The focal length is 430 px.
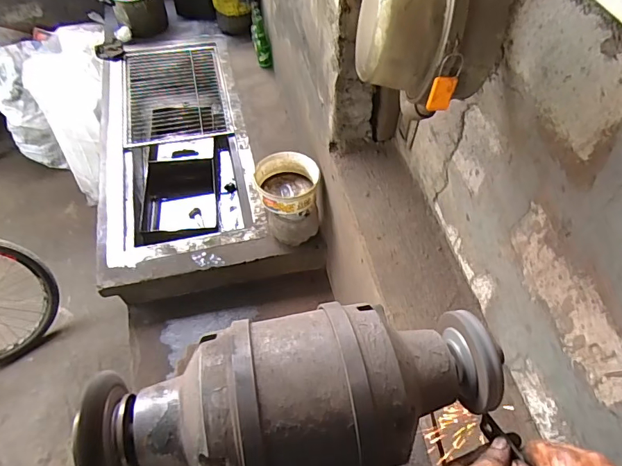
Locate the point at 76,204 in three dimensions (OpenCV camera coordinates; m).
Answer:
(-1.403, -0.172, 2.582)

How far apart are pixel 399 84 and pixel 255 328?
35.0 cm

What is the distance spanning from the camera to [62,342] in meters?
2.15

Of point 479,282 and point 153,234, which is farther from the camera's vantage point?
point 153,234

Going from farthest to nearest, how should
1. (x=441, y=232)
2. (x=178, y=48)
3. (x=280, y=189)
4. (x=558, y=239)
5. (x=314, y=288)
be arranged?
(x=178, y=48)
(x=314, y=288)
(x=280, y=189)
(x=441, y=232)
(x=558, y=239)

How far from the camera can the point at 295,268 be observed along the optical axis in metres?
1.47

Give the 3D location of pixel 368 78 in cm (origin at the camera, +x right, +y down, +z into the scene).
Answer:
(7.4, -19.7, 54.7)

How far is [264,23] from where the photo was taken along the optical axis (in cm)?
187.0

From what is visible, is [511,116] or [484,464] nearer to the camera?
[484,464]

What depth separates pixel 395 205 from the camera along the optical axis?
1055 mm

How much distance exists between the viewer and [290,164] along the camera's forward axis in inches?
54.62

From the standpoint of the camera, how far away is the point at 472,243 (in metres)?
0.88

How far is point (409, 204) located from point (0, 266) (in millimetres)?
2215

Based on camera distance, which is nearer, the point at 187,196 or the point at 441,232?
the point at 441,232

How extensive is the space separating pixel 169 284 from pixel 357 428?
3.770 feet

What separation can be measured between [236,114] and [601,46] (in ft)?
4.88

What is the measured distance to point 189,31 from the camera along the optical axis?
2.14 metres

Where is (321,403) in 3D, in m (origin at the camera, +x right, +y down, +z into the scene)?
(0.009, 0.142, 0.359)

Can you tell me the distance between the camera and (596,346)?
60.5cm

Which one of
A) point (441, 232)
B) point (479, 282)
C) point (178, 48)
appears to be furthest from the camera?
point (178, 48)

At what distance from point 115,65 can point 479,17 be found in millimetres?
1901

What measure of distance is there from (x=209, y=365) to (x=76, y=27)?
106.18 inches

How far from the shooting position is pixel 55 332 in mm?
2150
